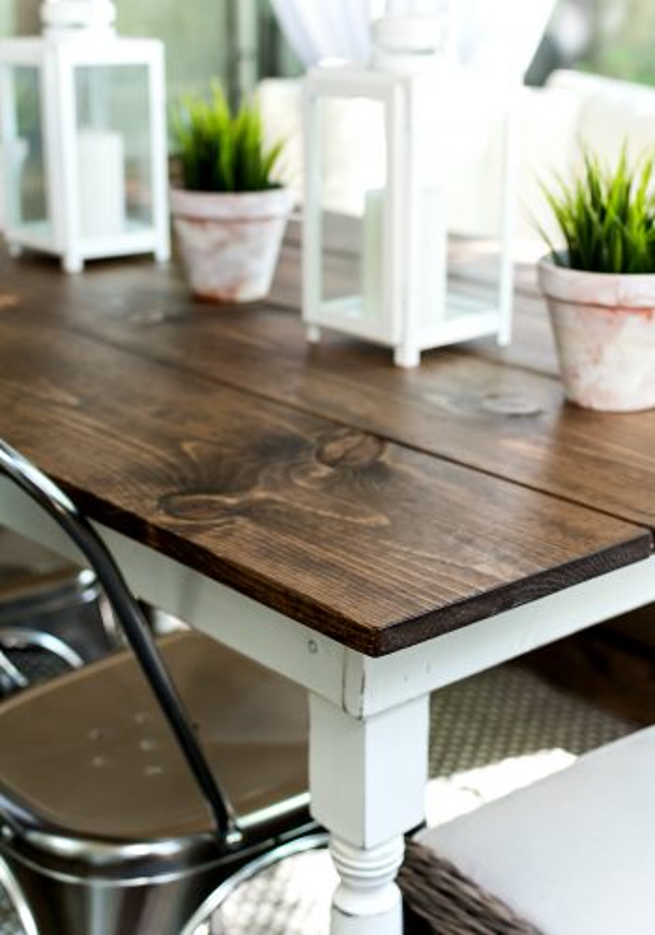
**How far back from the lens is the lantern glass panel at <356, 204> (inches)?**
84 inches

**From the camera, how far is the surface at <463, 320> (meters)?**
2.02 meters

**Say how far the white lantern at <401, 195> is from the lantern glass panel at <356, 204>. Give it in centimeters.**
22 centimeters

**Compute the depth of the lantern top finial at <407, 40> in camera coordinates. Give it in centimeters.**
191 centimeters

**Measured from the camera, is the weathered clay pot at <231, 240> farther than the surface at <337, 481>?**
yes

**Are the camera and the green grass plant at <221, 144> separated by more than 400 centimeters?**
no

